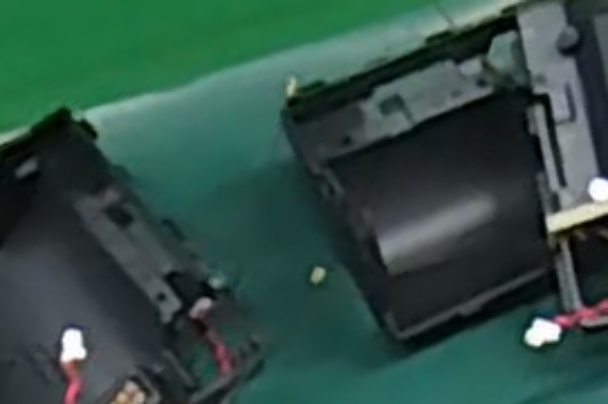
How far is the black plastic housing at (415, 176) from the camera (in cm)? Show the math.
Opposite edges: (381, 60), (477, 314)
Actual span ≈ 5.8 cm
Apparent span = √((477 − 381)² + (314 − 60)²) = 272 px
Focal length ≈ 1560 px
Distance from the camera = focal length × actual span ÷ apparent span = 1560 × 5.8 ÷ 272 = 33.3 cm
